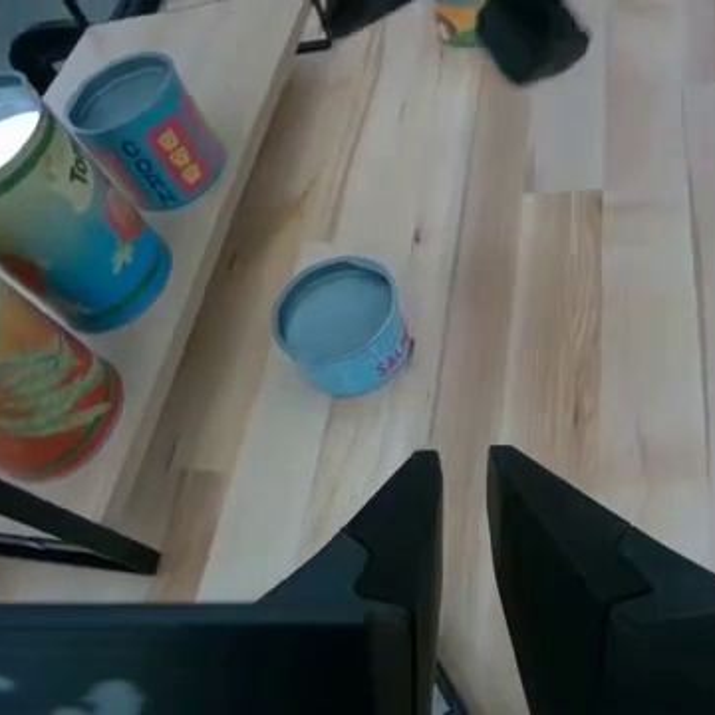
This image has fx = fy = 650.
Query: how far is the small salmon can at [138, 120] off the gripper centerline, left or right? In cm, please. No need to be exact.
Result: Left by 15 centimetres
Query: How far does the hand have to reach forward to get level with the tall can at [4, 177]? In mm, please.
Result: 170 millimetres
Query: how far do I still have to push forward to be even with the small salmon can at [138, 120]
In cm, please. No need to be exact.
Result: 25 centimetres
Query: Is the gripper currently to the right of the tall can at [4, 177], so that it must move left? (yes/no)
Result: Yes
